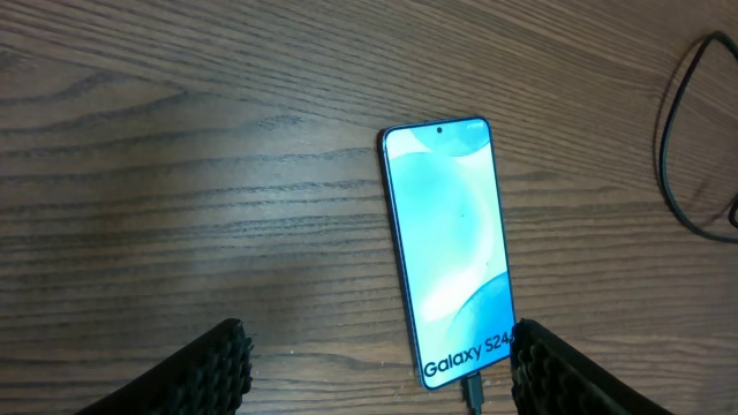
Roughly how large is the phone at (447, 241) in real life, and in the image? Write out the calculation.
True size ≈ 15.8 cm
Edge pixels: (433, 123), (464, 374)
Size in pixels = √((464 - 433)² + (374 - 123)²) = 253 px
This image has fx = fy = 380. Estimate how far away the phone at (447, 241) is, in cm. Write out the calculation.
Depth = focal length × true size / size in pixels = 380 × 15.8 / 253 = 23.7 cm
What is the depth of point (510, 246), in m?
0.257
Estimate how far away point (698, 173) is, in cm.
34.2
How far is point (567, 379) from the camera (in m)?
0.077
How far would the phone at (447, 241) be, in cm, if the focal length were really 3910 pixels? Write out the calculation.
Depth = focal length × true size / size in pixels = 3910 × 15.8 / 253 = 244.2 cm
